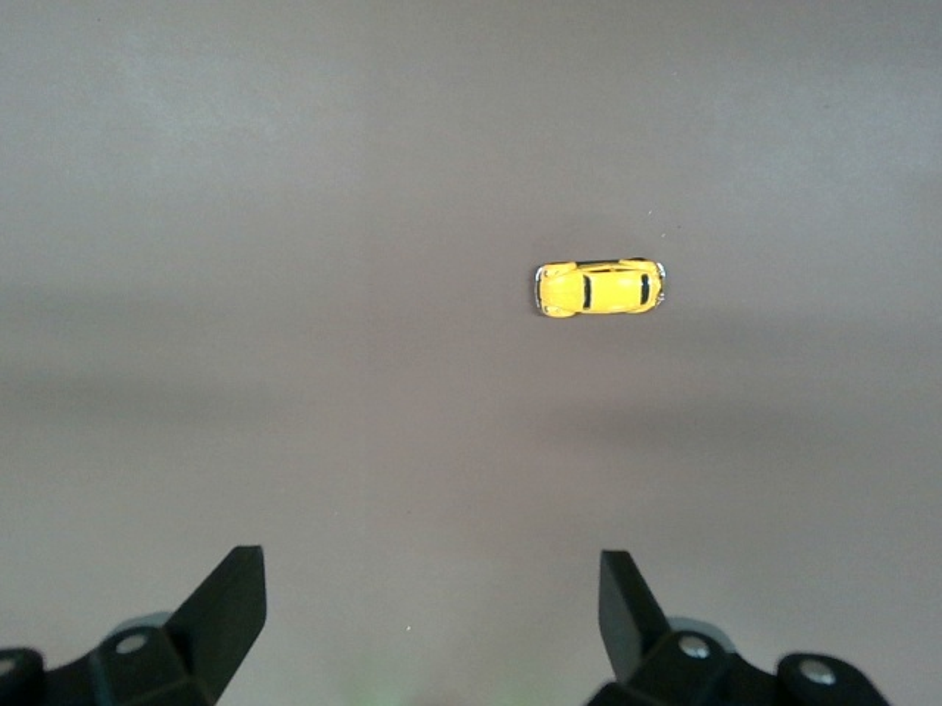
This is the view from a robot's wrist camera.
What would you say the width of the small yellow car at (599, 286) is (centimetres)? approx. 4.6 centimetres
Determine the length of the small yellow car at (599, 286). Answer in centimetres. approx. 11.0 centimetres
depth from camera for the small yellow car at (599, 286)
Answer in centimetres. approx. 48.1 centimetres
